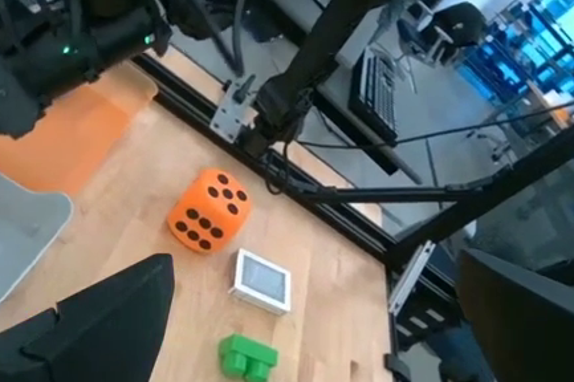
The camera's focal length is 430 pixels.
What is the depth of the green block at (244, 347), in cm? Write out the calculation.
Real size ≈ 7.1 cm
Edge pixels: (220, 342), (278, 356)
Apparent size = √((278 - 220)² + (356 - 342)²) = 60 px
Distance = focal length · real size / apparent size = 430 · 7.1 / 60 = 50.9 cm
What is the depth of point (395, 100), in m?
1.198
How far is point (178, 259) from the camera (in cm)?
54.3
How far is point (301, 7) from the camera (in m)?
0.985
